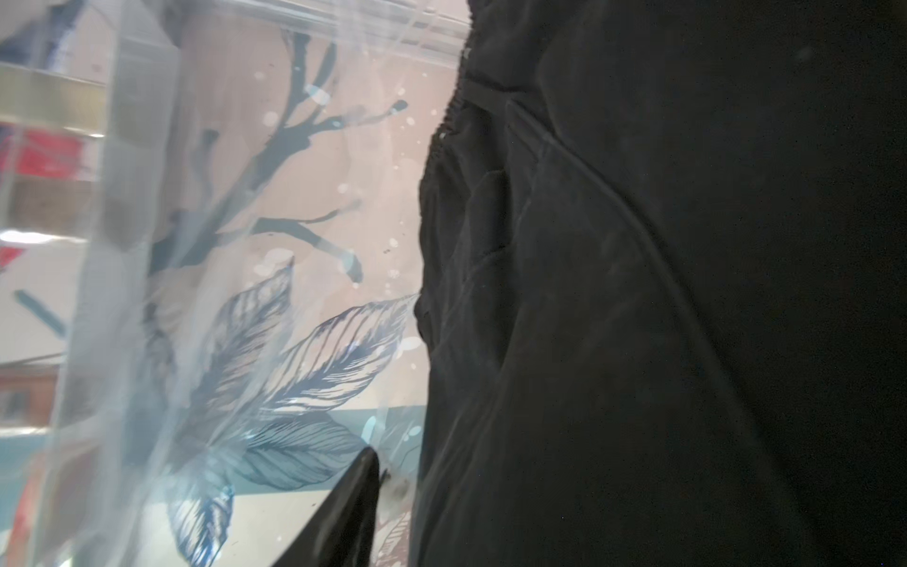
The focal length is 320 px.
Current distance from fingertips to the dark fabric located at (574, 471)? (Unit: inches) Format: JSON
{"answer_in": 1.5}
